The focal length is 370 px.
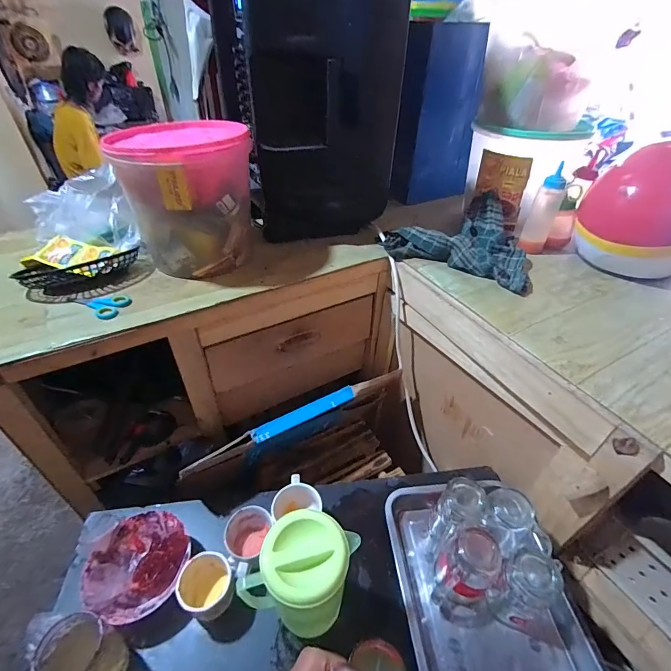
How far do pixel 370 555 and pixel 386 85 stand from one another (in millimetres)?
872

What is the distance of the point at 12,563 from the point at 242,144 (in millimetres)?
1637

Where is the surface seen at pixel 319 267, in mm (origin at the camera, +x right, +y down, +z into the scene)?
(-35, -148, 805)

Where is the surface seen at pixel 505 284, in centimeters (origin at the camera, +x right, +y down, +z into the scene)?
(34.3, -10.2, 74.9)

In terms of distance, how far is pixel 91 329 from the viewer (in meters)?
0.631

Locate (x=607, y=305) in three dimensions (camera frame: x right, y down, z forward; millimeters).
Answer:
(517, -58, 706)

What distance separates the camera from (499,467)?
776 millimetres

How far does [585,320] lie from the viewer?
0.670 metres

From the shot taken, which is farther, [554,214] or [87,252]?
[554,214]

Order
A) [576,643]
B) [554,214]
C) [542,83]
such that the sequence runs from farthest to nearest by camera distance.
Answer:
1. [554,214]
2. [542,83]
3. [576,643]

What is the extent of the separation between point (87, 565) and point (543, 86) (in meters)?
1.186

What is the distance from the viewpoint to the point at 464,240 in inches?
31.67

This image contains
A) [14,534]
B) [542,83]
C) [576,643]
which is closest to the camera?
[576,643]

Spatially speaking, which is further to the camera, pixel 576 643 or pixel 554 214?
pixel 554 214

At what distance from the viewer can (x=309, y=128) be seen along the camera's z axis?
0.730 m

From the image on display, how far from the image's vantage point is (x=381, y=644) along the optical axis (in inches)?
18.28

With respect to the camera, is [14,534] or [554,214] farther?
[14,534]

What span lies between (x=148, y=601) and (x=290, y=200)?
0.766m

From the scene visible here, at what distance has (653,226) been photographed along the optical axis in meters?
0.761

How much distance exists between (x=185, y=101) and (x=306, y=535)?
1.509 meters

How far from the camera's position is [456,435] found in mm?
866

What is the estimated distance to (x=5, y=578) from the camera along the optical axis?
130.1 centimetres

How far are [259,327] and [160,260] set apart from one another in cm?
25.7
